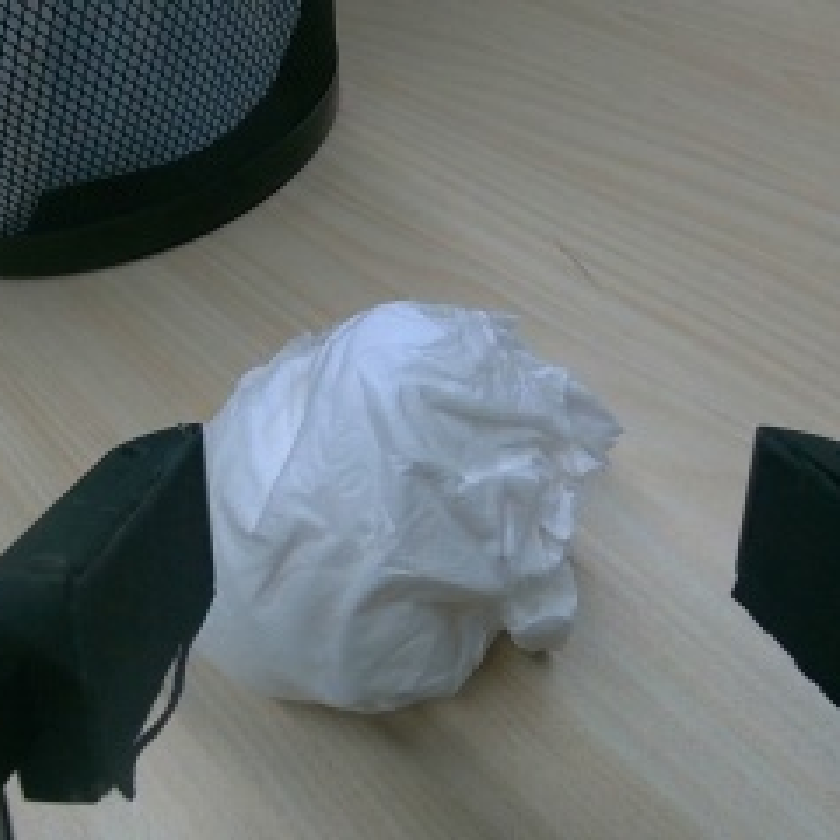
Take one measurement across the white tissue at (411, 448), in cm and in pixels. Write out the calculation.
Physical size ≈ 7.1 cm
Edge pixels: (399, 704), (419, 305)
Size in pixels = √((419 - 399)² + (704 - 305)²) = 400 px
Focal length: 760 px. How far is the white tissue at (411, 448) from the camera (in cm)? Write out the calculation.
Depth = focal length × physical size / size in pixels = 760 × 7.1 / 400 = 13.5 cm
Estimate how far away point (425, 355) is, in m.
0.132
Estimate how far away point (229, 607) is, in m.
0.134
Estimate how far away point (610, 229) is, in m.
0.240
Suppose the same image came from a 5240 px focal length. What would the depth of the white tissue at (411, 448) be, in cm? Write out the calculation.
Depth = focal length × physical size / size in pixels = 5240 × 7.1 / 400 = 93.0 cm
